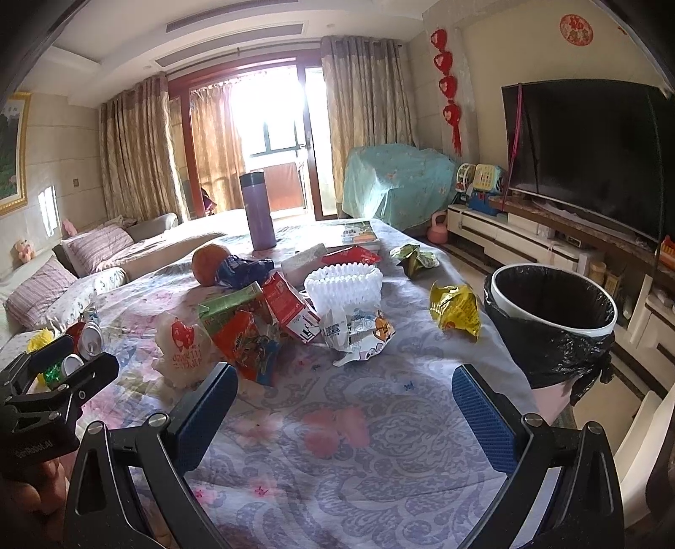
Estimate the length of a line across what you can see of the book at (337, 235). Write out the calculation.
Actual span ≈ 14.1 cm
Edges: (307, 236), (376, 235)
Span in pixels = √((376 - 307)² + (236 - 235)²) = 69 px
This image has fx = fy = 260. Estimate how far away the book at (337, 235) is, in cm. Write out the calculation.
Depth = focal length · actual span / span in pixels = 260 · 14.1 / 69 = 53.1 cm
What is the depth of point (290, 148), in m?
3.308
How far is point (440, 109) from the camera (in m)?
1.797
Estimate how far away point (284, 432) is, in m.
0.182
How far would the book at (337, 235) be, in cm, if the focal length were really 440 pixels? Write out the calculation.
Depth = focal length · actual span / span in pixels = 440 · 14.1 / 69 = 89.9 cm
